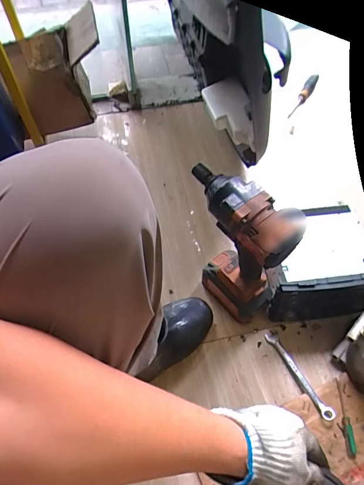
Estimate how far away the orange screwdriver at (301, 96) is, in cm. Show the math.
Edge pixels: (311, 75), (289, 118)
True size across the view: about 14.1 cm
Size in pixels = sqrt((311 - 289)^2 + (118 - 75)^2) = 48 px
Focal length: about 360 px
Depth = focal length * true size / size in pixels = 360 * 14.1 / 48 = 105.8 cm
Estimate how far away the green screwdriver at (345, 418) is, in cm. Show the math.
Edge pixels: (336, 379), (355, 457)
True size across the view: about 13.7 cm
Size in pixels = sqrt((355 - 336)^2 + (457 - 379)^2) = 80 px
Depth = focal length * true size / size in pixels = 360 * 13.7 / 80 = 61.6 cm
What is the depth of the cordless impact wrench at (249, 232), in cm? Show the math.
Edge pixels: (241, 178), (241, 322)
True size across the view: about 24.9 cm
Size in pixels = 322 - 178 = 144 px
Depth = focal length * true size / size in pixels = 360 * 24.9 / 144 = 62.2 cm
